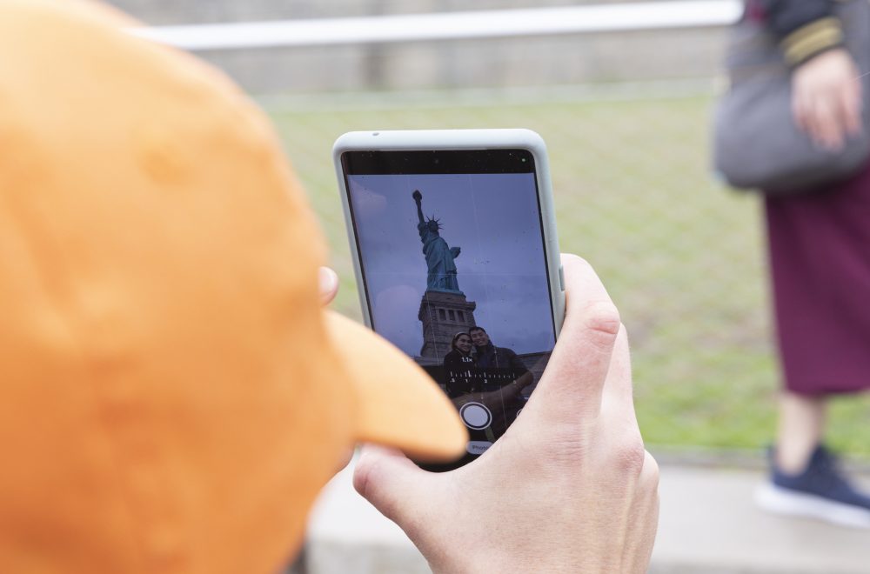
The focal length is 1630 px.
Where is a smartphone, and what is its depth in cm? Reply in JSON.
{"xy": [458, 260], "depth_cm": 64.2}
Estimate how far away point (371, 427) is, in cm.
51.4
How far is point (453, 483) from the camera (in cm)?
59.3
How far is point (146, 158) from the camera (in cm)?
45.5
